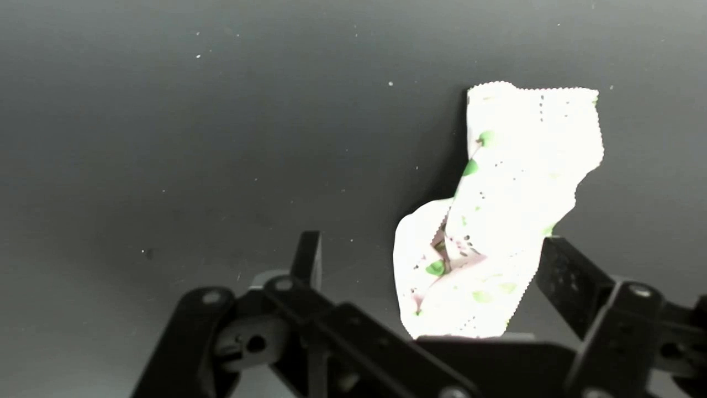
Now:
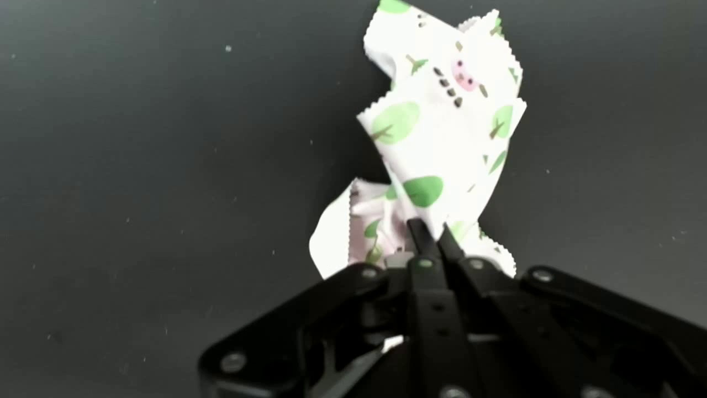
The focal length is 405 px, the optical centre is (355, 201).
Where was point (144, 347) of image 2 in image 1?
[214, 283]
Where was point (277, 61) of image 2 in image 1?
[419, 105]
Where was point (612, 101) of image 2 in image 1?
[632, 210]
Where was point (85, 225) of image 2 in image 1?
[222, 172]
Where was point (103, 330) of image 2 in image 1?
[190, 258]
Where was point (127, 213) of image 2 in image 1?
[259, 174]
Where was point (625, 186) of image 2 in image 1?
[619, 274]
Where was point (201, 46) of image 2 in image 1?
[373, 76]
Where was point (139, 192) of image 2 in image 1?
[275, 162]
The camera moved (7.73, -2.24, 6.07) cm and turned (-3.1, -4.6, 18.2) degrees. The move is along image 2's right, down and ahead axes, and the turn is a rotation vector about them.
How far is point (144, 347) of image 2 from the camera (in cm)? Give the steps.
In image 1: (214, 283)
Lens distortion: small
With the camera's turn undone = (214, 283) rotated by (3.1, 4.6, -18.2) degrees = (278, 293)
Disparity in x = 278 - 144 = 134 px
Pixels from centre = 278 - 355 = -77 px
Depth = (focal length * move right - pixels from centre * move ahead) / disparity = (405 * 7.73 - (-77) * 6.07) / 134 = (3130.65 - (-467.39)) / 134 = 3598.04 / 134 = 26.9 cm
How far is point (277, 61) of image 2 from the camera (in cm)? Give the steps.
In image 1: (419, 105)
Lens distortion: small
With the camera's turn undone = (419, 105) rotated by (3.1, 4.6, -18.2) degrees = (416, 60)
Disparity in x = 416 - 277 = 139 px
Pixels from centre = 416 - 355 = 61 px
Depth = (focal length * move right - pixels from centre * move ahead) / disparity = (405 * 7.73 - 61 * 6.07) / 139 = (3130.65 - 370.27) / 139 = 2760.38 / 139 = 19.9 cm
